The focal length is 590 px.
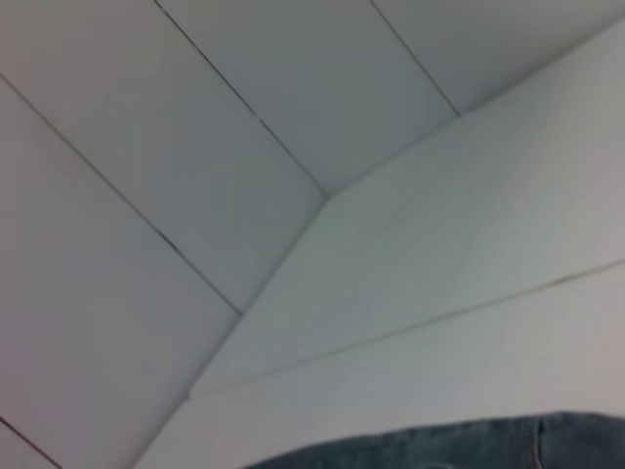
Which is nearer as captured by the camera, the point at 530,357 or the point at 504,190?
the point at 530,357

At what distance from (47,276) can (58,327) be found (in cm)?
8.2

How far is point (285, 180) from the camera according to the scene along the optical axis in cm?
126.8

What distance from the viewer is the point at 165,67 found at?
1147mm

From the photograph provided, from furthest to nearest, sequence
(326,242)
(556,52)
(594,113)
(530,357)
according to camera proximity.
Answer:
(326,242), (556,52), (594,113), (530,357)

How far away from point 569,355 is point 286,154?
0.942 meters

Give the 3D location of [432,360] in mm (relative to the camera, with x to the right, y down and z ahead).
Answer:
(103, 112, 537)

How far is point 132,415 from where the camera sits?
0.950 meters

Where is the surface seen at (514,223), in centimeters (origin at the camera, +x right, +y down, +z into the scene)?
(20.6, -1.4, 62.5)

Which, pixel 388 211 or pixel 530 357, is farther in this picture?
pixel 388 211

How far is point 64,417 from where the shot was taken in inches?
35.03

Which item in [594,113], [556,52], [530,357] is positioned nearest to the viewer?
[530,357]

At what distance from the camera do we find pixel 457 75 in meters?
1.028

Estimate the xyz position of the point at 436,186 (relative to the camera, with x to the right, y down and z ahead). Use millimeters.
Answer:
(178, -76, 896)

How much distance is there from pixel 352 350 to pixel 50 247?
21.35 inches

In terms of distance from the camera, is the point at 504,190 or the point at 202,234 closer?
the point at 504,190

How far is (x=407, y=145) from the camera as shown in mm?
1159

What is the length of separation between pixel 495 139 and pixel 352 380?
0.444 m

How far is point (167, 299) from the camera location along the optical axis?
3.394ft

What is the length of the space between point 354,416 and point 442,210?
0.342m

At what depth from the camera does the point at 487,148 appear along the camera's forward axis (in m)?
0.862

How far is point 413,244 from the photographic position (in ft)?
2.568

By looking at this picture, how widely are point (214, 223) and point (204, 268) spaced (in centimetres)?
9.2
